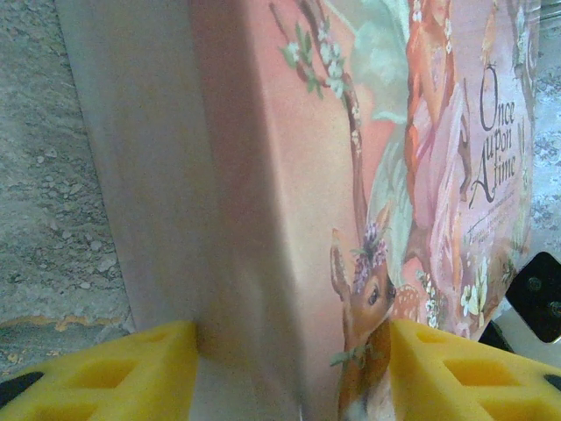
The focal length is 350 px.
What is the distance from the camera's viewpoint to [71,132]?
10.7 cm

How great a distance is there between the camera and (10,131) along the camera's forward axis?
0.096 m

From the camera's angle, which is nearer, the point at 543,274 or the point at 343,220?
the point at 343,220

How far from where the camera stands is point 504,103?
16.1cm

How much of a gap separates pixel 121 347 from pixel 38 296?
5.0 centimetres

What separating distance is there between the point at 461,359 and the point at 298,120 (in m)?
0.058

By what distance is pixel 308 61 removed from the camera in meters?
0.062

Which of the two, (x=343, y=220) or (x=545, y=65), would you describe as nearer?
(x=343, y=220)

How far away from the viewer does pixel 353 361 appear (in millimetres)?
79

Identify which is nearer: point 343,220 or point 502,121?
point 343,220

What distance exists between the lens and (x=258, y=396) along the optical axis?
0.077 meters

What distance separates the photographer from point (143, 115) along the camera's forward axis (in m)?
0.078

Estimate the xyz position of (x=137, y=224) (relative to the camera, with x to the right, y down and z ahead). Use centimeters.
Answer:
(-4.2, 0.4, 9.8)

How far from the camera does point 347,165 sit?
7.2cm

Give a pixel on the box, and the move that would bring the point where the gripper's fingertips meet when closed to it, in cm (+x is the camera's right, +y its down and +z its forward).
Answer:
(263, 175), offset (-0.5, -4.1, -3.3)

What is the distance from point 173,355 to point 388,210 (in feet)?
0.200

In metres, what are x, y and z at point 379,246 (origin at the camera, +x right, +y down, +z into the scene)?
(0.023, 0.009, 0.084)

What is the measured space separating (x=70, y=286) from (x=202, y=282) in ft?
0.197
